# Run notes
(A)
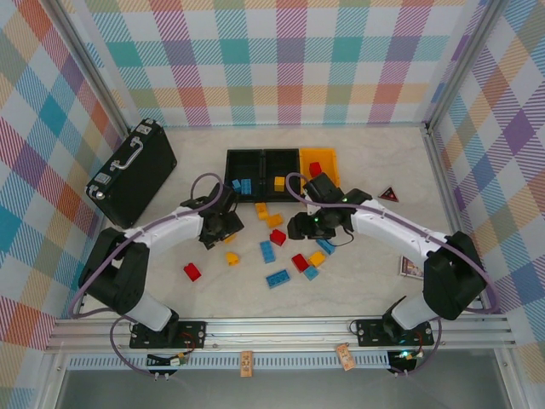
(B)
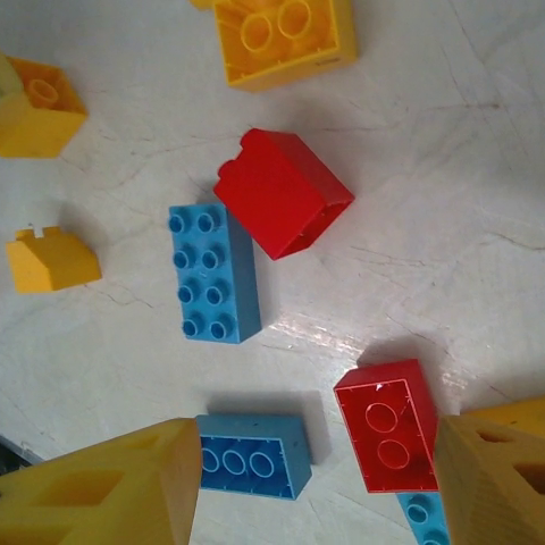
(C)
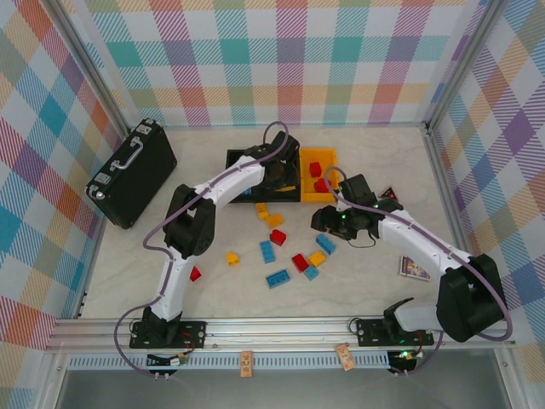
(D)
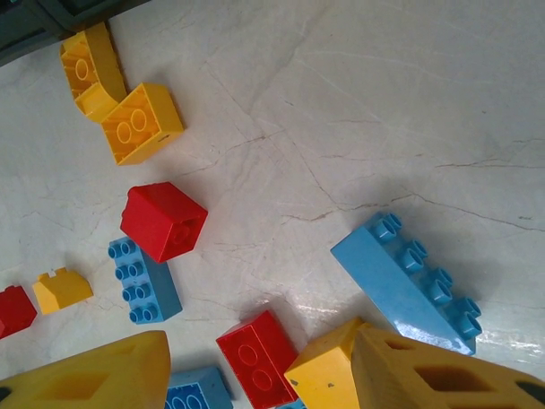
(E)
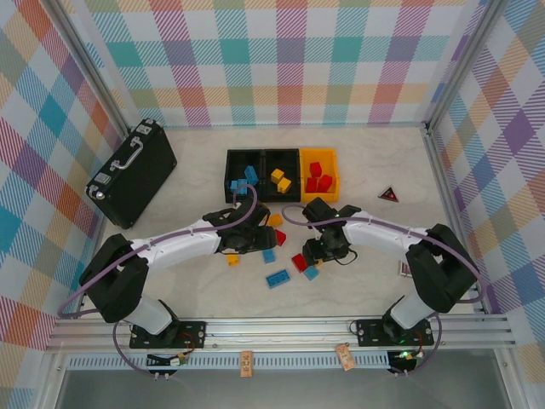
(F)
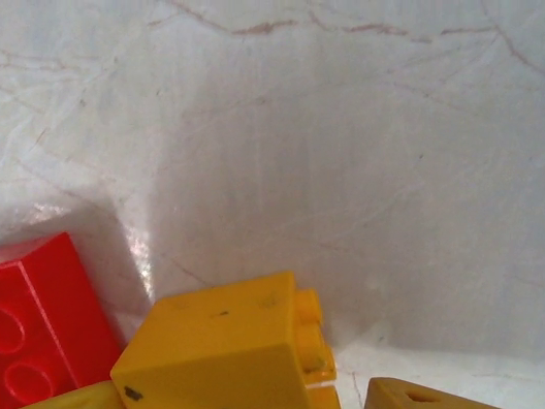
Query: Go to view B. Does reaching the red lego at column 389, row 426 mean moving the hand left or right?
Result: right
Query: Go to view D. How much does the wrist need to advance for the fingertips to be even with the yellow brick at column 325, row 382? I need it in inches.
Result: 1.9 inches
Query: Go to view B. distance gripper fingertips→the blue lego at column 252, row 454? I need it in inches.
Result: 5.1 inches
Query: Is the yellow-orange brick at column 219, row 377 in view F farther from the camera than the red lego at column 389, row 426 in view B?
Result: no
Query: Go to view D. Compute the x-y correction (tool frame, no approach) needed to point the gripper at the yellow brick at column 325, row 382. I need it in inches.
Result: right by 1.3 inches; down by 2.8 inches
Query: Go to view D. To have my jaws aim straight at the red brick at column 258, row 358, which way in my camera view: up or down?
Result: down
